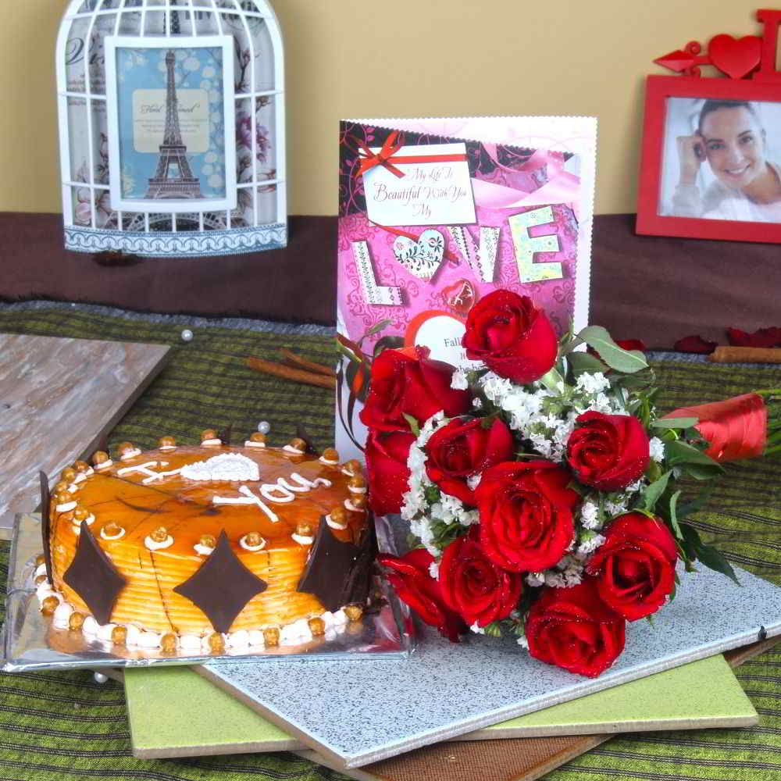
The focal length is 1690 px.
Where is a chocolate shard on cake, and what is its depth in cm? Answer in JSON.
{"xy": [46, 523], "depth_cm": 91.9}
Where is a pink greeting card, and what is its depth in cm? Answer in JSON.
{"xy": [455, 233], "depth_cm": 103.6}
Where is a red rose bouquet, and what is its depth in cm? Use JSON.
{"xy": [544, 481], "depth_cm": 81.1}
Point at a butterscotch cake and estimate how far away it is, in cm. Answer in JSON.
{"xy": [206, 547], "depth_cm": 86.3}
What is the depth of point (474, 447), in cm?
82.5
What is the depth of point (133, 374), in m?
1.319
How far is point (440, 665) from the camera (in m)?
0.861
